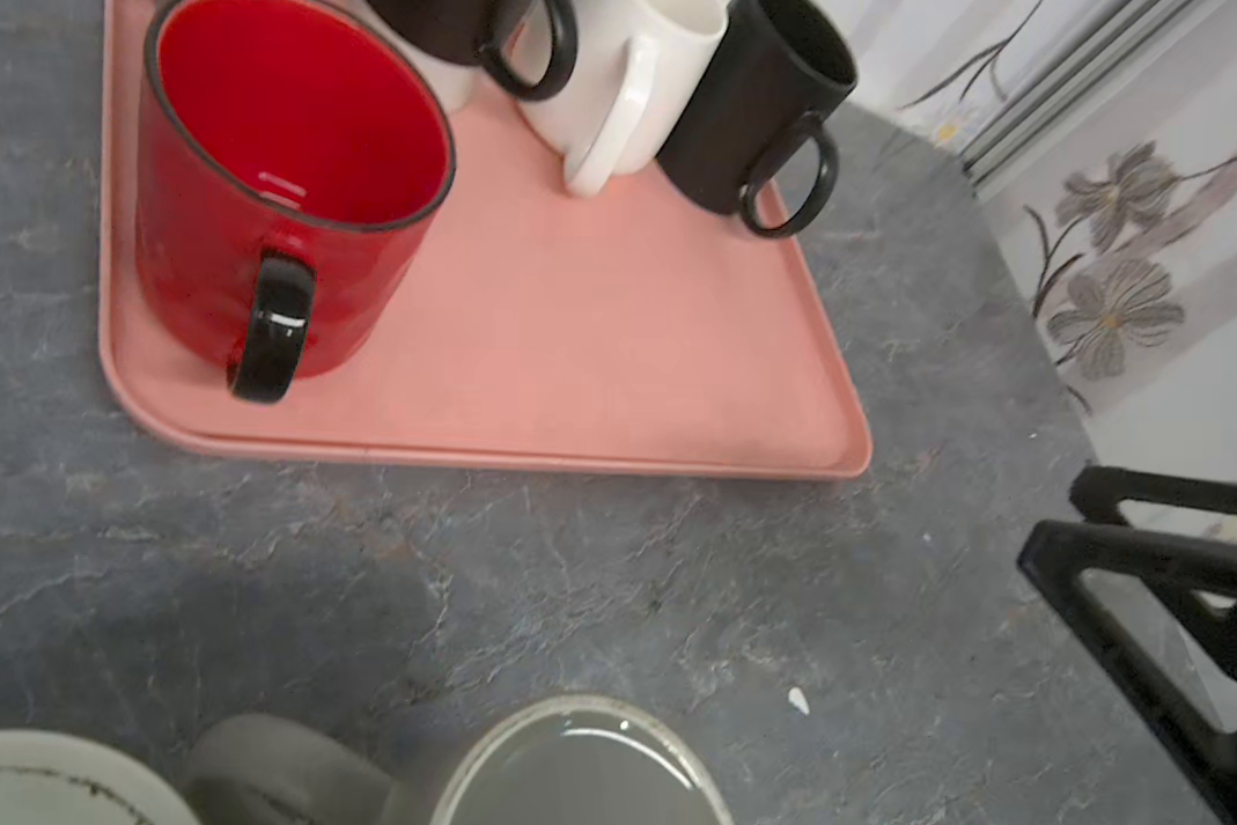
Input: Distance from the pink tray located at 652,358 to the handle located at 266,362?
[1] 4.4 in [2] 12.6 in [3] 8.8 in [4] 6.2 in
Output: [3]
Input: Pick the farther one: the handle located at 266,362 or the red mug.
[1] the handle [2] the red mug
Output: [2]
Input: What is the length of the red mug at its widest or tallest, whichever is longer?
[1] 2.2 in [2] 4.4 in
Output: [2]
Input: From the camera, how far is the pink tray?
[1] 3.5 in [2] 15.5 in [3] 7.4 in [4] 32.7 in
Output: [2]
